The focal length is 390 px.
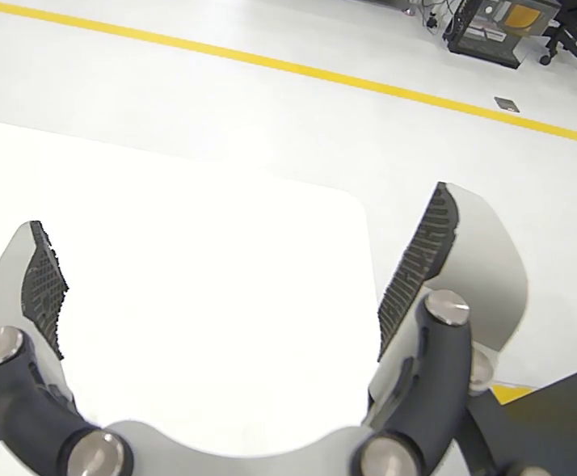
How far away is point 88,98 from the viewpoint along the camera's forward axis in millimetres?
1431

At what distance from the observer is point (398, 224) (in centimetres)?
140.1

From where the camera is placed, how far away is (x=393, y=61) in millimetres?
2149

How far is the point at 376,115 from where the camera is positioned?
5.823 feet

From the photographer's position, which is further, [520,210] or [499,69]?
[499,69]

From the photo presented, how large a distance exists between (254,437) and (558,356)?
1.300 m

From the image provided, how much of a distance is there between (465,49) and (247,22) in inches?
54.67

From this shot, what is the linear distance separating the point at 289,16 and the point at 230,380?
2.416 meters

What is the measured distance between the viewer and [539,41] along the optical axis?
9.573 feet

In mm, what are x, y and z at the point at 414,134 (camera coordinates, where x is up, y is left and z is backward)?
(455, -545, -1746)

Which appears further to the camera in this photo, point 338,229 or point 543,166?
point 543,166

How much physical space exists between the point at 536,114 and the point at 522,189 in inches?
29.36

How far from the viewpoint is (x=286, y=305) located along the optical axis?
0.347 m

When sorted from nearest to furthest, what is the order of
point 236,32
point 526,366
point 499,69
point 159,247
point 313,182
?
1. point 159,247
2. point 526,366
3. point 313,182
4. point 236,32
5. point 499,69

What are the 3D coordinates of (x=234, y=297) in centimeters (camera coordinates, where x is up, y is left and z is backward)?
(-5.3, 5.1, -34.0)

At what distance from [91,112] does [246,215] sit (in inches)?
51.34

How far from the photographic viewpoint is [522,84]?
7.700ft

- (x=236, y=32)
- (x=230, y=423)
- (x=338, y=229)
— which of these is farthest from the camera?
(x=236, y=32)

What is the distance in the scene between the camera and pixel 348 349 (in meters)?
0.336

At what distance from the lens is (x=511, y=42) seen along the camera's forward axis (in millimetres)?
2408

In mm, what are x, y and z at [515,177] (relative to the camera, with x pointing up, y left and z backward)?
(259, -977, -1736)

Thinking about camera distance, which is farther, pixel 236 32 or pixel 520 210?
pixel 236 32

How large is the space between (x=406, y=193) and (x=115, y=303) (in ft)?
4.405
